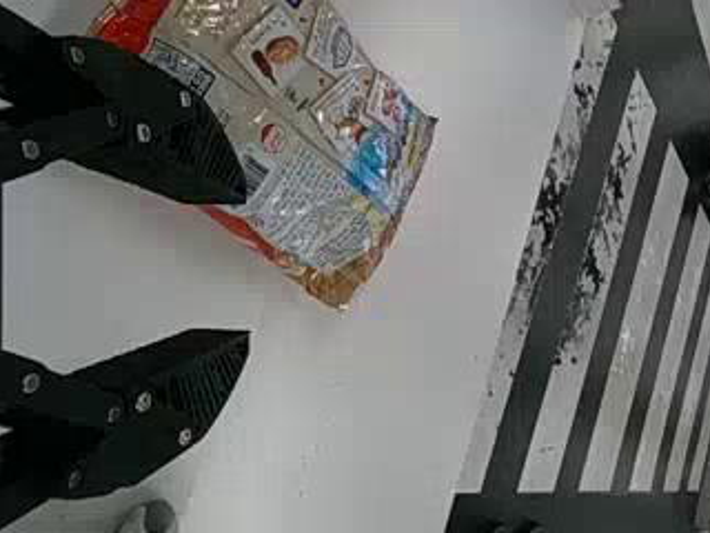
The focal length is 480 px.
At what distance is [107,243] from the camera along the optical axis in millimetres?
283

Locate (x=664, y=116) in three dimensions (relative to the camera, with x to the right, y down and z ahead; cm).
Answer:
(190.1, -92.3, 276.2)

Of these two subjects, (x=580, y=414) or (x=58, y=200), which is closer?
(x=58, y=200)

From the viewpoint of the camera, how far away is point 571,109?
6.672 ft

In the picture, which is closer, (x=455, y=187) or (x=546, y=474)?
(x=455, y=187)

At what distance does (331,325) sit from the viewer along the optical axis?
0.387 metres

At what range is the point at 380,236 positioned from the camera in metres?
0.331

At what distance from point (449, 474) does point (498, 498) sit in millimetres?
1809

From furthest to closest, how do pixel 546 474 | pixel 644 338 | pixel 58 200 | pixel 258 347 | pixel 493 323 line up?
1. pixel 644 338
2. pixel 546 474
3. pixel 493 323
4. pixel 258 347
5. pixel 58 200

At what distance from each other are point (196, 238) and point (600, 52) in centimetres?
241.7

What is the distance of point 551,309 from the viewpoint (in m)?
2.143

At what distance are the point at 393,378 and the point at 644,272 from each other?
3020 millimetres

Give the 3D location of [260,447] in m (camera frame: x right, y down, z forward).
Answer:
(-0.068, 0.133, 0.361)

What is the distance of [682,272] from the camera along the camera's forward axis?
3.375 metres

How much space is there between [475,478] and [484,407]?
301 millimetres

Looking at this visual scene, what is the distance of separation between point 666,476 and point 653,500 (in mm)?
313

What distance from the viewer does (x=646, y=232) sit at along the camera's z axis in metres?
2.802

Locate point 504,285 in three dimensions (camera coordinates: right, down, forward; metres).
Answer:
(0.170, 0.022, 0.532)

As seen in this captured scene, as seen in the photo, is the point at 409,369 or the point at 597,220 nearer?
the point at 409,369

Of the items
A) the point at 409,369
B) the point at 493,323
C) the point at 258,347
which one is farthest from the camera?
the point at 493,323

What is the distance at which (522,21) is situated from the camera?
493 millimetres

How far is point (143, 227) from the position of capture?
293 millimetres

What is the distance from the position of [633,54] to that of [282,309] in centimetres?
276.8
